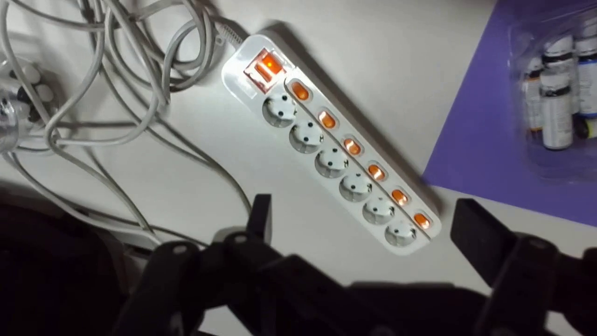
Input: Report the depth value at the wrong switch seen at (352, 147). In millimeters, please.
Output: 383 mm
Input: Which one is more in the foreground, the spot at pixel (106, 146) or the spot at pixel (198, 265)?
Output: the spot at pixel (198, 265)
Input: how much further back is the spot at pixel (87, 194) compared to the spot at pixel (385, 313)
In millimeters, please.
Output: 451 mm
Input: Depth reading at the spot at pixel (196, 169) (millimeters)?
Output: 475 mm
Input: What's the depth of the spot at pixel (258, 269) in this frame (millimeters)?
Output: 97 mm
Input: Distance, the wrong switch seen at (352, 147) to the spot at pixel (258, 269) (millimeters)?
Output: 300 mm
